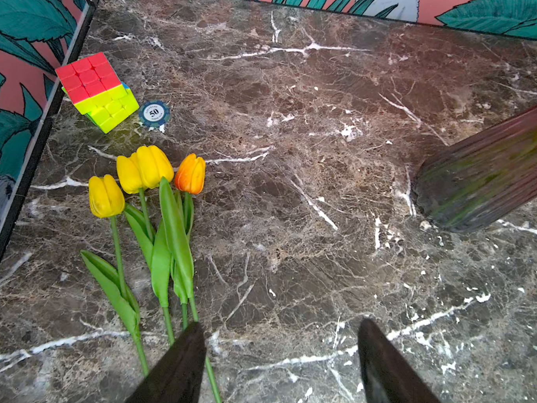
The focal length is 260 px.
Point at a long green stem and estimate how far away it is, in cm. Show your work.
Pixel: (114, 229)
Edges: (111, 216), (125, 298)
Size in pixels = sqrt((125 - 111)**2 + (298 - 216)**2) = 83 px
True size ~ 8.6 cm
Distance = focal length * true size / size in pixels = 260 * 8.6 / 83 = 26.9 cm
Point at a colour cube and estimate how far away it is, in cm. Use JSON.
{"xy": [101, 97], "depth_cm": 30.5}
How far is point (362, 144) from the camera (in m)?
0.390
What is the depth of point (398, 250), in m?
0.336
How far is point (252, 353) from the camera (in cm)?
27.5
